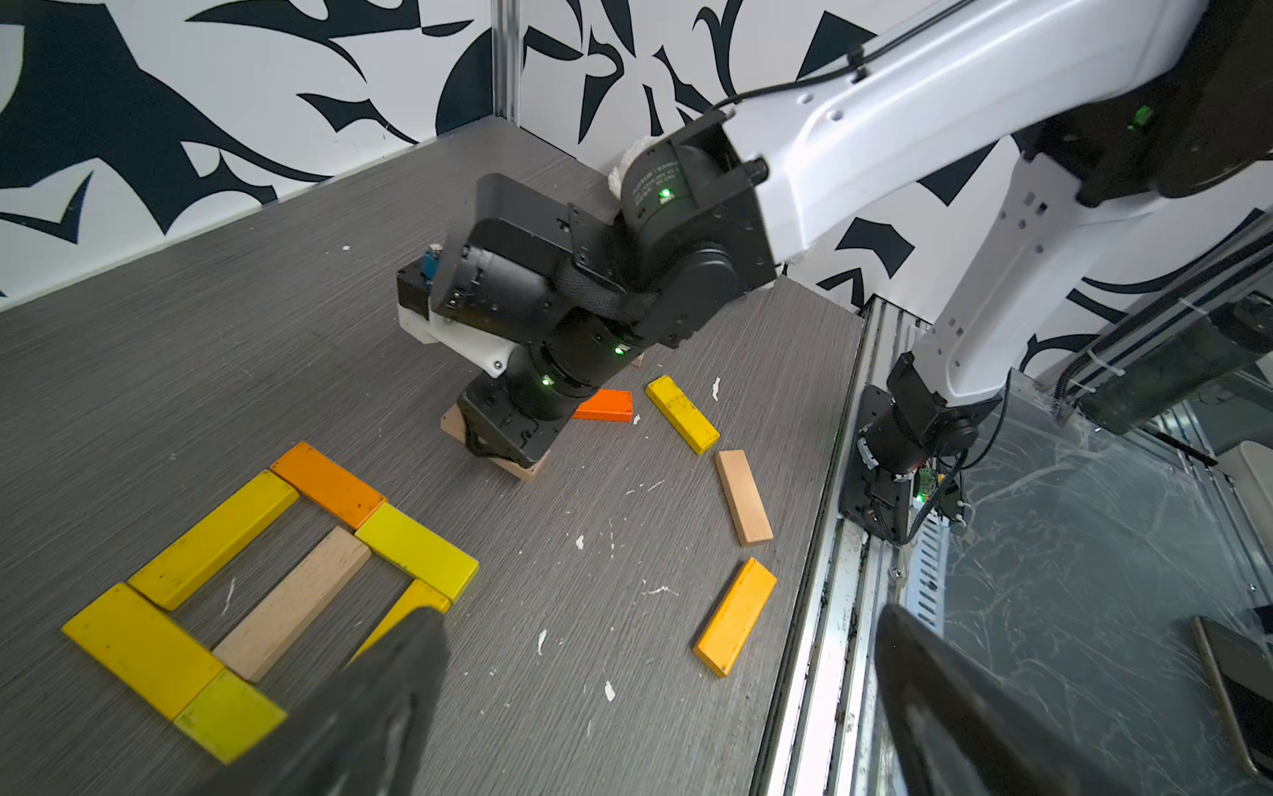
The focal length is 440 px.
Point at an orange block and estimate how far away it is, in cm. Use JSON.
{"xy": [324, 482], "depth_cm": 35.0}
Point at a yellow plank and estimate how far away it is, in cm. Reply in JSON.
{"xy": [418, 551], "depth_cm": 33.6}
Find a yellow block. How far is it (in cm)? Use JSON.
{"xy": [170, 578], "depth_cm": 28.9}
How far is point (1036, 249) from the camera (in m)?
0.297
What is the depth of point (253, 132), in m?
0.516
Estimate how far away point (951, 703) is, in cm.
7.1
